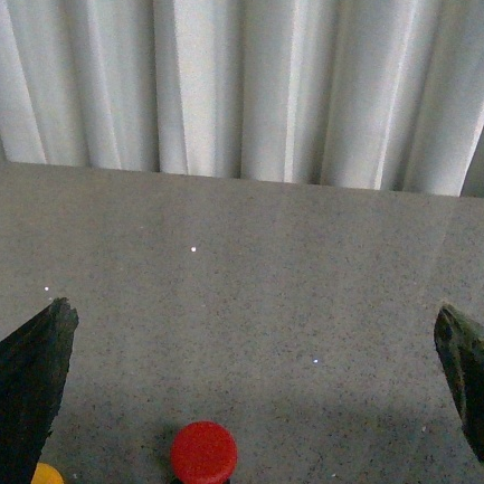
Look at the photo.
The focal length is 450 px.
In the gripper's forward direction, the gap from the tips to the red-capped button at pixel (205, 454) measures 2.9 inches.
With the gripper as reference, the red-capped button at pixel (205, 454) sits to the left.
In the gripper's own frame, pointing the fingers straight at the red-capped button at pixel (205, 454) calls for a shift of 0.4 inches to the left and 6.6 inches down.
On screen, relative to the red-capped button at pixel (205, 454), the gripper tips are higher.
